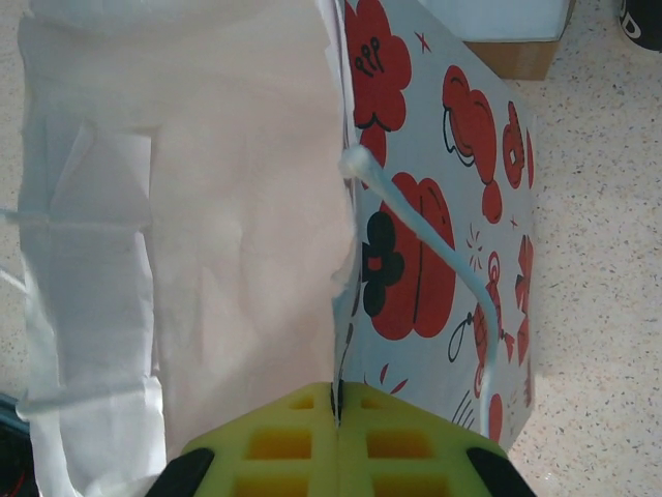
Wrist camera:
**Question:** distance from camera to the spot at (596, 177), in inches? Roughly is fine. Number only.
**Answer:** 13

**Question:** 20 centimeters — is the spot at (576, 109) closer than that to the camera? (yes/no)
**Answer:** No

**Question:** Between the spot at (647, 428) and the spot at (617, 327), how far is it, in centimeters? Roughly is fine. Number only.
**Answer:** 7

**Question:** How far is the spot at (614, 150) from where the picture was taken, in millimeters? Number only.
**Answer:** 317

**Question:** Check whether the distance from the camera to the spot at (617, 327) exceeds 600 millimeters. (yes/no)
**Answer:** No

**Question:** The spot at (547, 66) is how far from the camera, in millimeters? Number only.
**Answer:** 317

